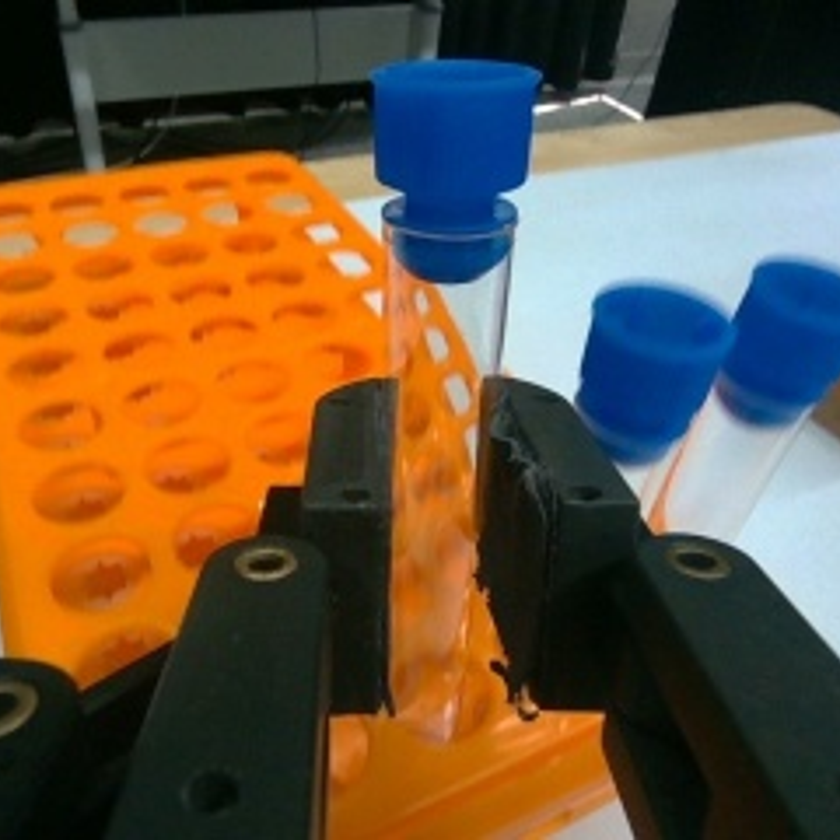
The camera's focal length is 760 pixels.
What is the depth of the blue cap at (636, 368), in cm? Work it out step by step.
Physical span ≈ 1.5 cm
Opposite edges: (586, 343), (702, 401)
Span in the image = √((702 − 586)² + (401 − 343)²) = 130 px
Distance = focal length × physical span / span in the image = 760 × 1.5 / 130 = 8.8 cm
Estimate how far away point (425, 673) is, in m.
0.09
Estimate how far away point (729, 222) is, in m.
0.38
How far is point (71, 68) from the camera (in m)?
1.44
